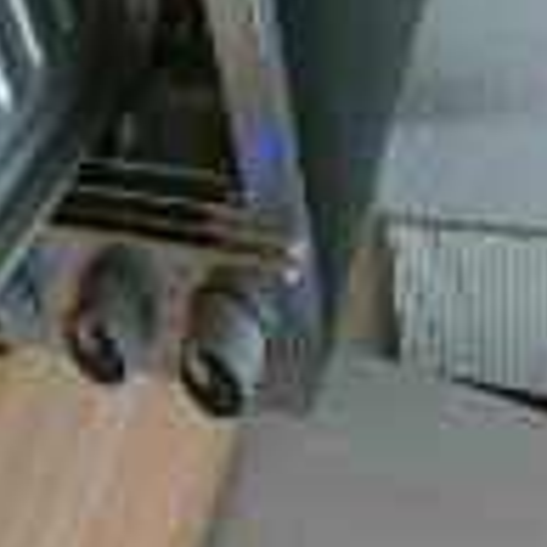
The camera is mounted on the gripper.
<question>Where along the depth axis is the point at <375, 532>, counting from the camera?
1. 58.6 cm
2. 84.6 cm</question>
<answer>1</answer>
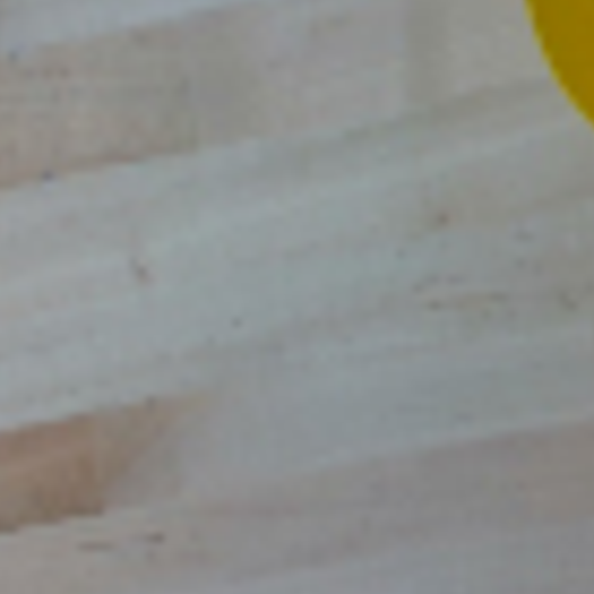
<question>Where along the depth axis is the point at <400, 30>, counting from the camera?
1. 104.9 cm
2. 35.1 cm
3. 60.7 cm
4. 181.6 cm</question>
<answer>2</answer>
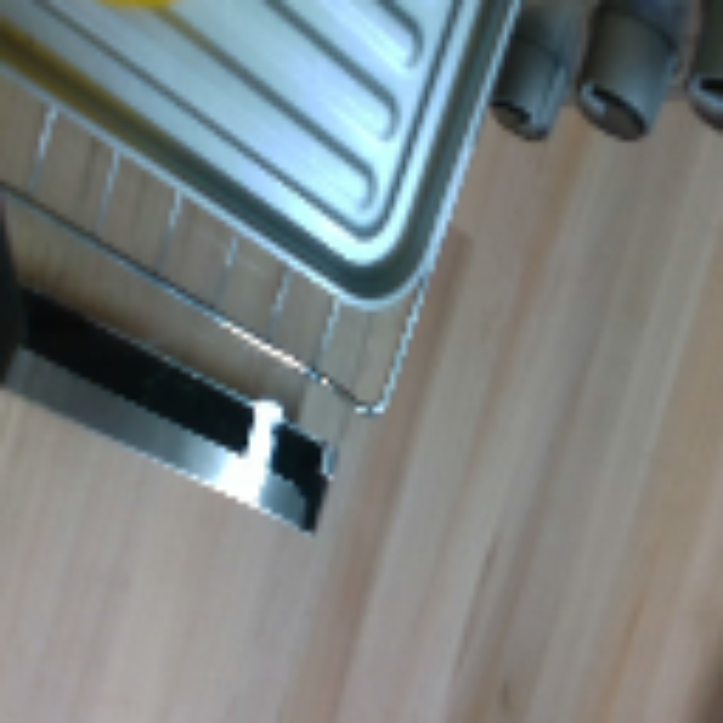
<question>Where along the depth axis is the point at <550, 279>, counting from the camera?
1. 38.8 cm
2. 67.8 cm</question>
<answer>1</answer>
